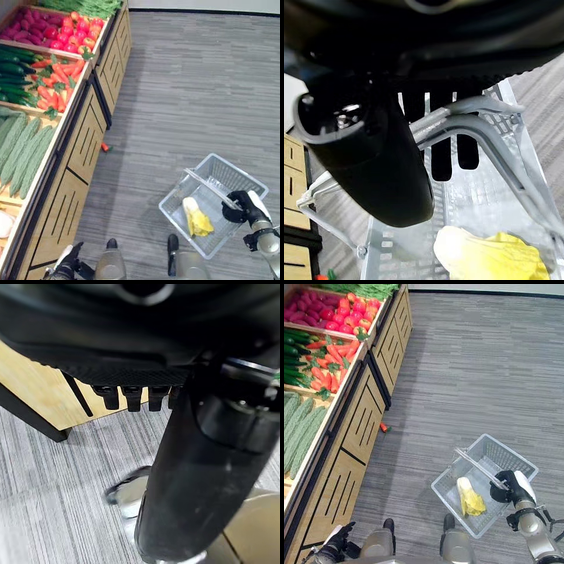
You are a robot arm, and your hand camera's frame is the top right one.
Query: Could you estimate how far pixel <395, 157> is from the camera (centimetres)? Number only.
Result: 6
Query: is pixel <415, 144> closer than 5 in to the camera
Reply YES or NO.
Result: YES.
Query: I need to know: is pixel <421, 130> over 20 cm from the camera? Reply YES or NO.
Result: NO.
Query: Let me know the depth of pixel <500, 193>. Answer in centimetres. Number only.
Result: 35
